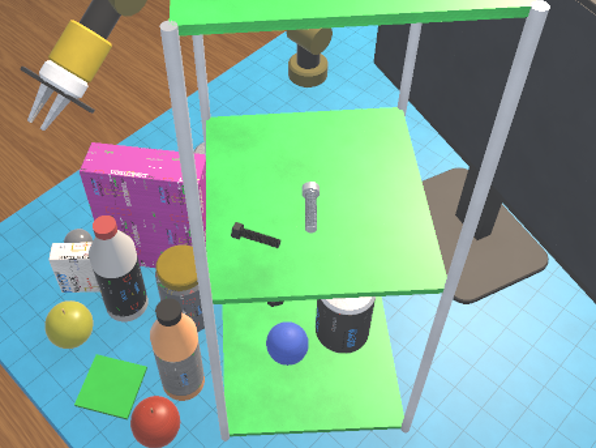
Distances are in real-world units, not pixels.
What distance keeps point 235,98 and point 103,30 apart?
1.376ft

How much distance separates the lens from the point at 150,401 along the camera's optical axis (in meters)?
0.921

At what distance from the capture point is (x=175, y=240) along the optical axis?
1041 mm

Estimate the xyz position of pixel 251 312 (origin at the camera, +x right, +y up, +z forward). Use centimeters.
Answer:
(-6.7, -12.6, 105.5)

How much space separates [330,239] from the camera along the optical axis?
740 mm

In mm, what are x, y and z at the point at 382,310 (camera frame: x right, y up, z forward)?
(119, -121, 1064)

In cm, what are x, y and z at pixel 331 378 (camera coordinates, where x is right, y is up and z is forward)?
(4.4, -20.3, 99.9)

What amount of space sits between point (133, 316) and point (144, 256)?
0.092 meters

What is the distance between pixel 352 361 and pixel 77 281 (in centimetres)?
40.7

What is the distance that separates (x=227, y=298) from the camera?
69.6cm

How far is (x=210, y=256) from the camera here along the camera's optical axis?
2.375ft

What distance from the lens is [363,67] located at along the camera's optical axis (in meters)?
1.394

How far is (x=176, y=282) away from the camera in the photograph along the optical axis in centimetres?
94.2

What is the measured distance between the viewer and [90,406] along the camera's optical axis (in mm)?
966

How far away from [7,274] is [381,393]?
57.7cm

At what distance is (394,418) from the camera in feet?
3.178

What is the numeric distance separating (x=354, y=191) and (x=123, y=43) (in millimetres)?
2216

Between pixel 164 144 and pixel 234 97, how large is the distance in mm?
167
